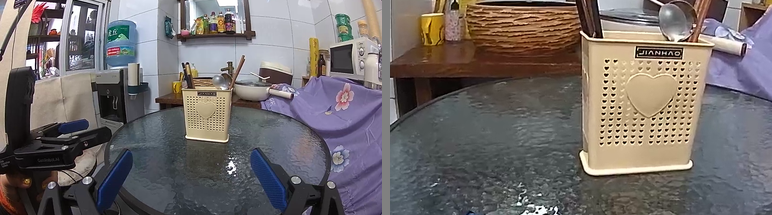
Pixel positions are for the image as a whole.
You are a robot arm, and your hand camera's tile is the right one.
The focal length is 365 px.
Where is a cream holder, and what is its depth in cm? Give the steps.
Pixel: (644, 103)
Edge pixels: (582, 102), (701, 104)
Size in the image = √((701 − 582)² + (104 − 102)²) = 119 px
Actual size ≈ 13.7 cm
Distance = focal length × actual size ÷ size in the image = 365 × 13.7 ÷ 119 = 42.0 cm
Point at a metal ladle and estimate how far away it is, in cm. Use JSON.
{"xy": [675, 19], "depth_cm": 42.8}
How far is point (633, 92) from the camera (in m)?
0.393
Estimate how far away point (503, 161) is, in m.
0.429
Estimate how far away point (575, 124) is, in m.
0.571
